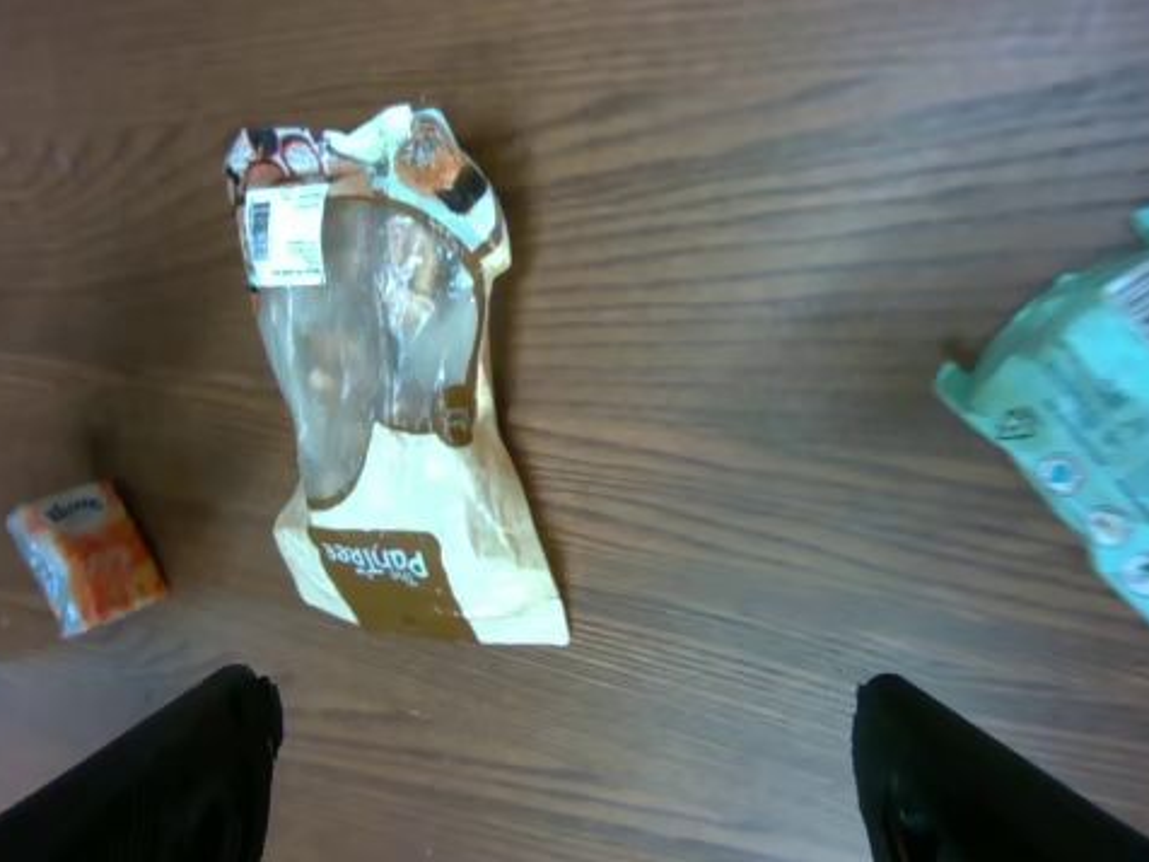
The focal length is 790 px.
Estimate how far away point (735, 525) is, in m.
0.293
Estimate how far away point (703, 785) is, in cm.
32.5
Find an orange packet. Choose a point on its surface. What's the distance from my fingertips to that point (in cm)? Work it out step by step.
Where the fingertips would meet: at (580, 711), depth ≈ 9.5 cm
Orange packet: at (71, 527), depth ≈ 41.6 cm
Forward = object depth − fingertip depth = 41.6 − 9.5 = 32.1 cm
Right of the fingertips ≈ -27.4 cm
Down from the fingertips ≈ 2.1 cm
Distance = √(forward² + right² + down²) = √(32.1² + (-27.4)² + 2.1²) = 42.3 cm
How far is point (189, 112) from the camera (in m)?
0.364
